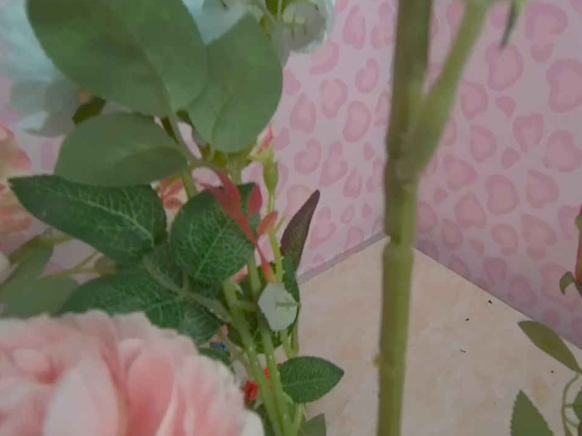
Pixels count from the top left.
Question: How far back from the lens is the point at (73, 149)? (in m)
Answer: Its depth is about 0.153 m.

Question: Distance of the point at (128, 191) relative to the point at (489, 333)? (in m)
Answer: My estimate is 0.624 m.

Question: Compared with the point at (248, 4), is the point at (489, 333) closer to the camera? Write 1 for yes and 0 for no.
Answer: 0

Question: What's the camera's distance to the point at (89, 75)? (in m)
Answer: Depth: 0.126 m.

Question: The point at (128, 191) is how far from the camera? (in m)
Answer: Around 0.169 m.

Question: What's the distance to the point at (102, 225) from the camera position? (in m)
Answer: The depth is 0.157 m.

